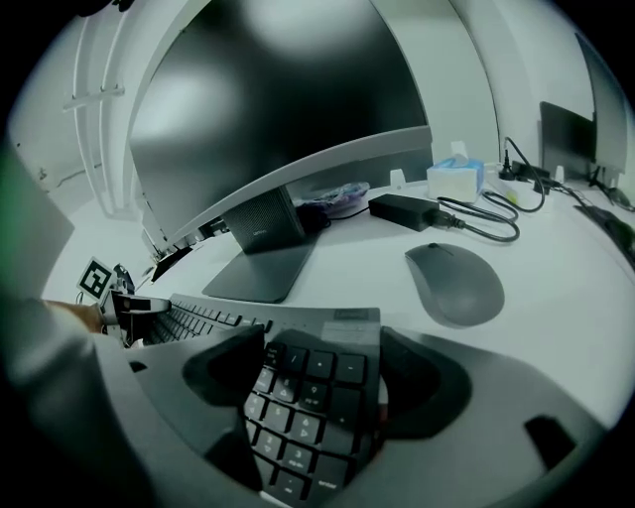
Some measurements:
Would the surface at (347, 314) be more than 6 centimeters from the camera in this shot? Yes.
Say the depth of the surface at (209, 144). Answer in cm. Roughly 13.1 centimeters from the viewpoint.
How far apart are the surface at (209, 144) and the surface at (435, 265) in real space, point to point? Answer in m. Around 0.272 meters.
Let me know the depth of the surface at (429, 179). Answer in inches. Around 9.8 inches.
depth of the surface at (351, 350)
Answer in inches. I'd say 3.3 inches.
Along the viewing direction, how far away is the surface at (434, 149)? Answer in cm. Approximately 28.7 centimeters.
